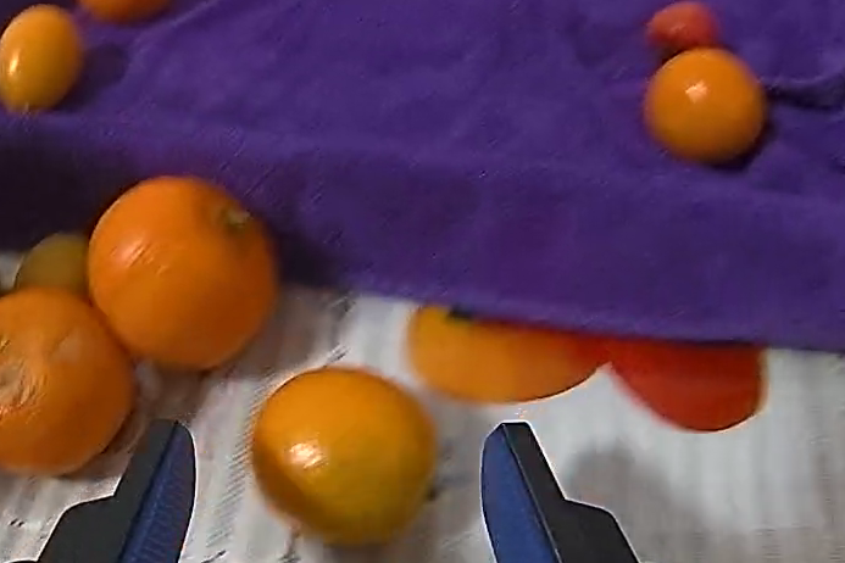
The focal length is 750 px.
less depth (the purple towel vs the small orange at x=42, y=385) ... small orange
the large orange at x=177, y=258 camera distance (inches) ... 6
